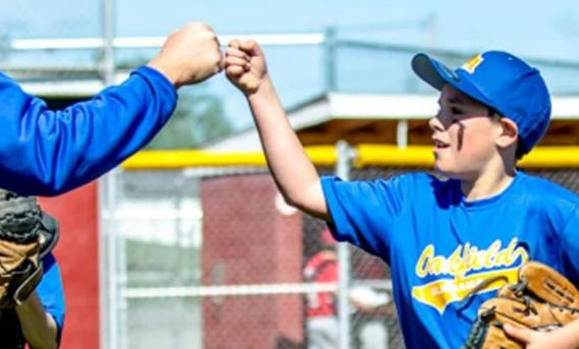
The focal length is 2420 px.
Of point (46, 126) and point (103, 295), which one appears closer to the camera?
point (46, 126)

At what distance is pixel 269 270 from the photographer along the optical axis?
660 inches

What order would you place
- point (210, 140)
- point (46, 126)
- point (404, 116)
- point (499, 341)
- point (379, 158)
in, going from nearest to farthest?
point (46, 126) → point (499, 341) → point (379, 158) → point (404, 116) → point (210, 140)

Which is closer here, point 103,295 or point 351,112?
point 103,295

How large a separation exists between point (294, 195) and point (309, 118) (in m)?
16.8

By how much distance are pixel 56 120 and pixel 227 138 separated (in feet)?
72.0

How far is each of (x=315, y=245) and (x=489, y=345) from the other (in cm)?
991

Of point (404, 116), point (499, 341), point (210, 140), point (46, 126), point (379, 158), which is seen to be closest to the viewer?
point (46, 126)

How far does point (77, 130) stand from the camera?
5.19 metres

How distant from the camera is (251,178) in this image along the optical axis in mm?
16680

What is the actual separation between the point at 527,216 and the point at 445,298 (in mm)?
342

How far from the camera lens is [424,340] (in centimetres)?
706

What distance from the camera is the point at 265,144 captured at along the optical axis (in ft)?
23.8

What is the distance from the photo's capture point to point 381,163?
15.4m

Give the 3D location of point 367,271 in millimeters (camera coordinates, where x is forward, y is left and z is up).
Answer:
(16460, -532, -656)

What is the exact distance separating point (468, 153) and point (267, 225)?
9.75 m

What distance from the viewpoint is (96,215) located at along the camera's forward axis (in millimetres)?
15623

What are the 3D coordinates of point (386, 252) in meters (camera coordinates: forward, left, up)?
(7.34, -0.29, -0.24)

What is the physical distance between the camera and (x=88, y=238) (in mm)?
15588

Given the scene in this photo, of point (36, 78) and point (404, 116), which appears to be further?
point (404, 116)

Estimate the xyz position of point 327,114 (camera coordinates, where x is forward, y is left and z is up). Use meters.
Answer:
(23.72, -0.37, 0.59)

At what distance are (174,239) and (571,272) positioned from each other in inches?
383

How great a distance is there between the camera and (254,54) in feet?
23.4
